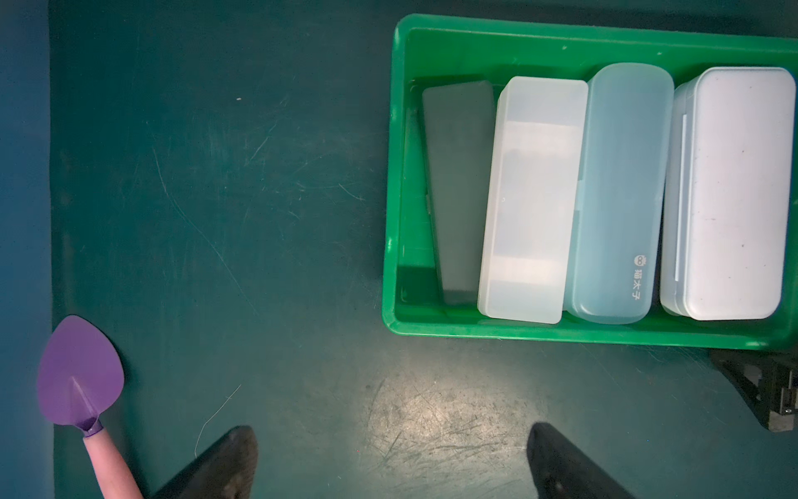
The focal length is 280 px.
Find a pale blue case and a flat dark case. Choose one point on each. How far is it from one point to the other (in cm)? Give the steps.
Pale blue case: at (618, 194), depth ≈ 25.3 cm
Flat dark case: at (458, 194), depth ≈ 27.1 cm
Difference in the image plane ≈ 14.2 cm
Depth difference = 27.1 - 25.3 = 1.8 cm
Distance = √(difference in the image plane² + depth difference²) = √(14.2² + 1.8²) = 14.3 cm
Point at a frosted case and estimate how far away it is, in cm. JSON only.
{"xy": [530, 202], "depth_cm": 24.7}
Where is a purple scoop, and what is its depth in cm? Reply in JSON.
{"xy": [80, 375], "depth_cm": 28.2}
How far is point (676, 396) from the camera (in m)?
0.31
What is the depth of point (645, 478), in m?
0.32
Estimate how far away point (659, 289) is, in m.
0.28
